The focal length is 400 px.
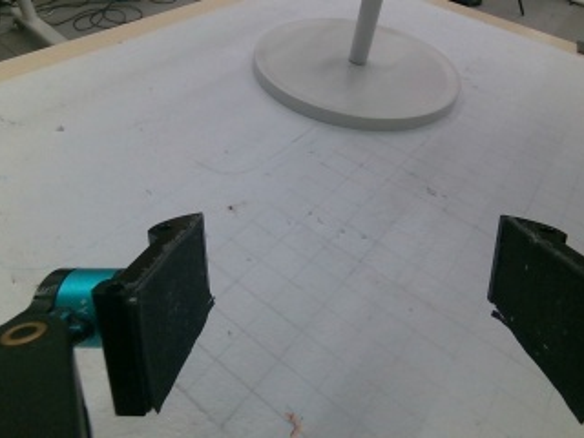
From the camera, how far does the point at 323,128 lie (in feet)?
1.09

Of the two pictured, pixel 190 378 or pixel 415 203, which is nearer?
pixel 190 378

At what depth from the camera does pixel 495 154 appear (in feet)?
1.08

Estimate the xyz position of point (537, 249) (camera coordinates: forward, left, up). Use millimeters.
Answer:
(84, -54, -7)

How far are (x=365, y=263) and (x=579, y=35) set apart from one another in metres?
2.75

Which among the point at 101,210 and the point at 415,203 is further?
the point at 415,203

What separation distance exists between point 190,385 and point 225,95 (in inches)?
9.93

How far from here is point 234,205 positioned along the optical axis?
267 mm

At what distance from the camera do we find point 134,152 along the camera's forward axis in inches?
11.65

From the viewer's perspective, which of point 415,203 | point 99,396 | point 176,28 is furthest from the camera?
point 176,28

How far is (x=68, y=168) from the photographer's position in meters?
0.28

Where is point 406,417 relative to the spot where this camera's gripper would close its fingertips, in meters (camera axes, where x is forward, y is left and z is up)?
(0.070, -0.039, -0.086)

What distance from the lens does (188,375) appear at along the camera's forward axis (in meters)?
0.19

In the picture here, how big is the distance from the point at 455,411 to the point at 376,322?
56mm

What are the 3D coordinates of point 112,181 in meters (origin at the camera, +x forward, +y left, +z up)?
(0.274, 0.122, 0.025)

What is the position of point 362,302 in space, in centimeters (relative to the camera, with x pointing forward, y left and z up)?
(22.3, -4.0, -4.7)

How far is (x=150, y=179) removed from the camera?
0.28 metres

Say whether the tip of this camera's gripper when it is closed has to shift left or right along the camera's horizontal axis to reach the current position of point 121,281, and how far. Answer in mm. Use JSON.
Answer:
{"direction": "left", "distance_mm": 45}

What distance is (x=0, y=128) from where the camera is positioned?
30.3 centimetres

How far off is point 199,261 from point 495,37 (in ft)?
1.83

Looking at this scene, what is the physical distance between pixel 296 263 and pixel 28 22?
1878 millimetres

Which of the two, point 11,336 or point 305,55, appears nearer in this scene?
point 11,336

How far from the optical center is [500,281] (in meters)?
0.10

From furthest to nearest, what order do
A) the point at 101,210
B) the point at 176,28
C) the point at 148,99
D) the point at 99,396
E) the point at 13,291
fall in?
the point at 176,28 > the point at 148,99 > the point at 101,210 > the point at 13,291 > the point at 99,396

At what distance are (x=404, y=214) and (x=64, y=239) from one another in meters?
0.21

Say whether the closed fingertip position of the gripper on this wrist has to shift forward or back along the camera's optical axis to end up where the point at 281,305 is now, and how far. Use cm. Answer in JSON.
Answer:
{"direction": "forward", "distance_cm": 10.6}

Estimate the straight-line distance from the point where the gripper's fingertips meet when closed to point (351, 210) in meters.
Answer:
0.16
